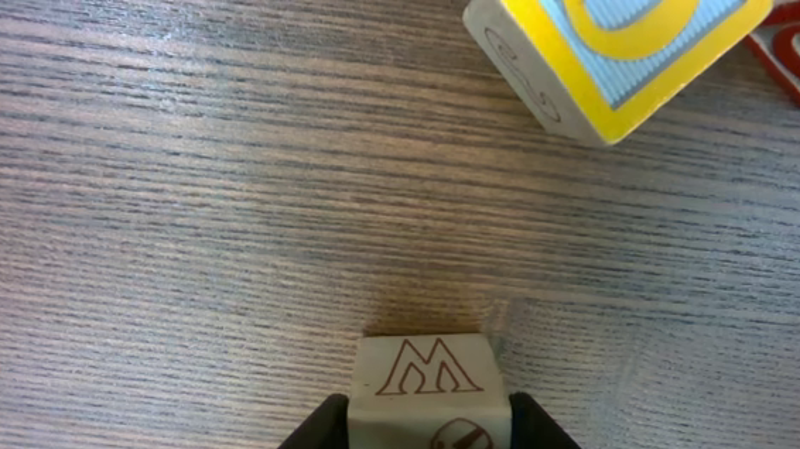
- tool tip to the pale cream wooden cube @ 428,415, in tool frame
(Unit: m)
- 0.000 m right, 0.011 m up and 0.010 m back
